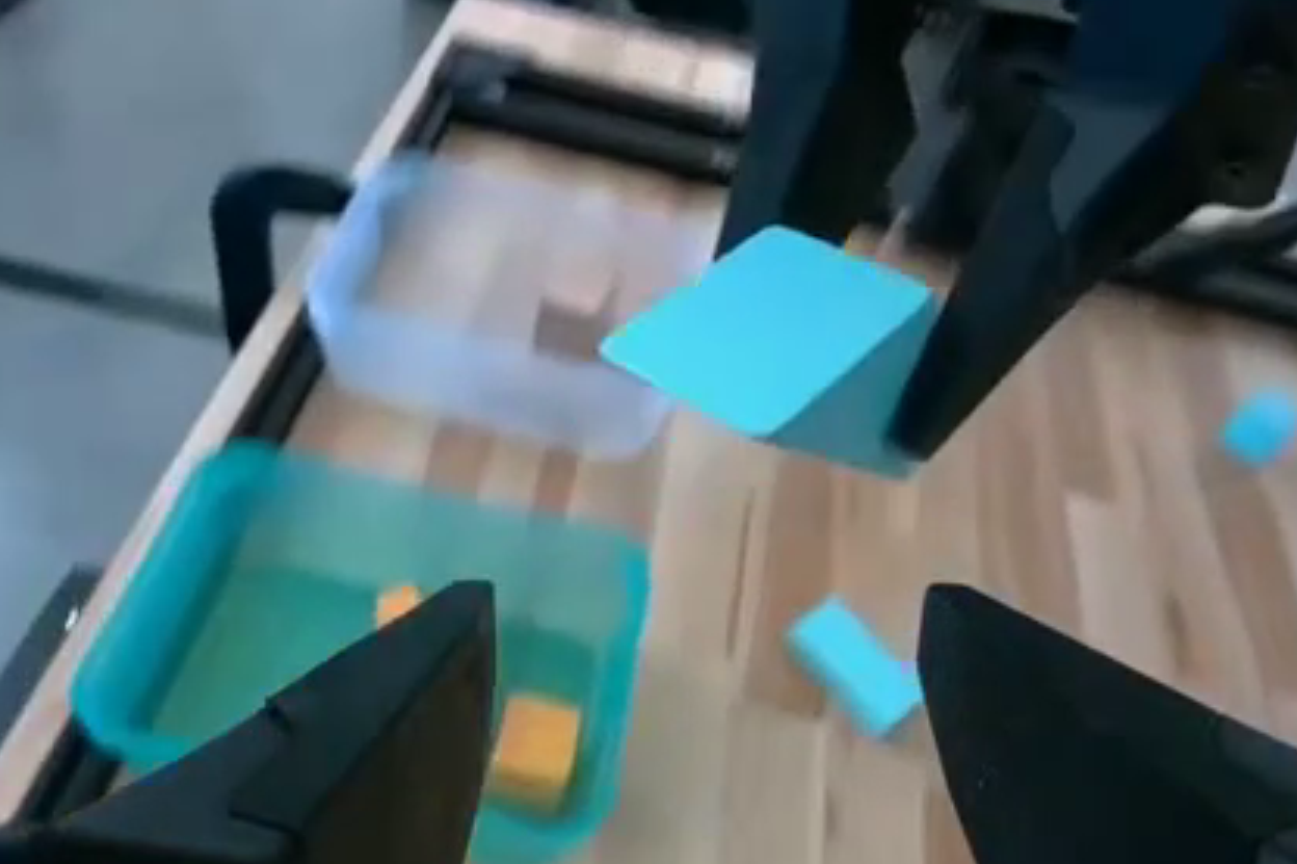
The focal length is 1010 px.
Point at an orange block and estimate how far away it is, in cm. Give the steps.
Pixel: (534, 759)
Edges: (521, 802), (550, 700)
Apparent size = √((550 − 521)² + (802 − 700)²) = 106 px
Physical size ≈ 3.9 cm
Distance = focal length × physical size / apparent size = 1010 × 3.9 / 106 = 37.2 cm
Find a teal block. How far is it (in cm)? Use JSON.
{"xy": [774, 344], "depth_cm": 16.0}
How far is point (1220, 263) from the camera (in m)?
0.685
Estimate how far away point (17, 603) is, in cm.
132.4
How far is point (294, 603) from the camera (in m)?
0.437
